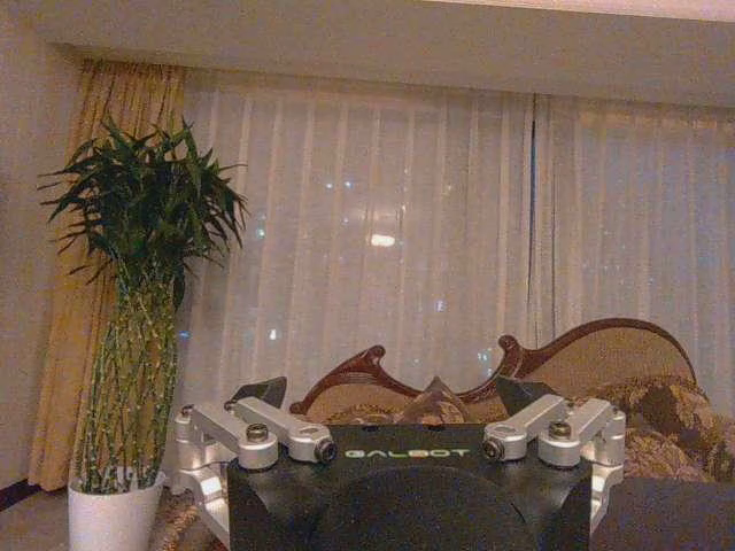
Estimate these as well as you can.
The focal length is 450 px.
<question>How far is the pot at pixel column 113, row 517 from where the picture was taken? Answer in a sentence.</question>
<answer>From where the picture was taken, the pot at pixel column 113, row 517 is about 1.63 m away.</answer>
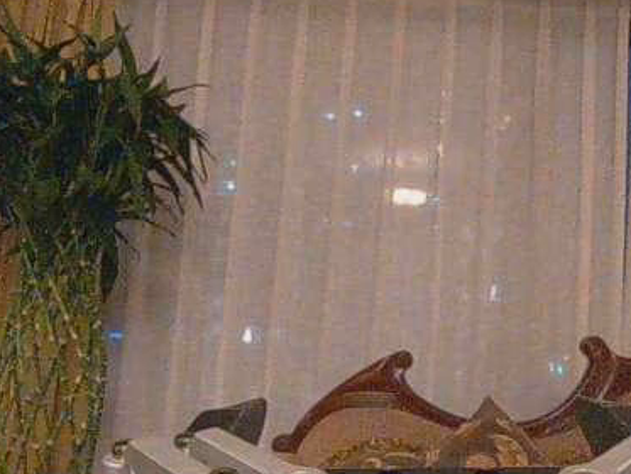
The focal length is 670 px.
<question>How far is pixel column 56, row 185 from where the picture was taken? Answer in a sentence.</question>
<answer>From where the picture was taken, pixel column 56, row 185 is about 1.76 m away.</answer>
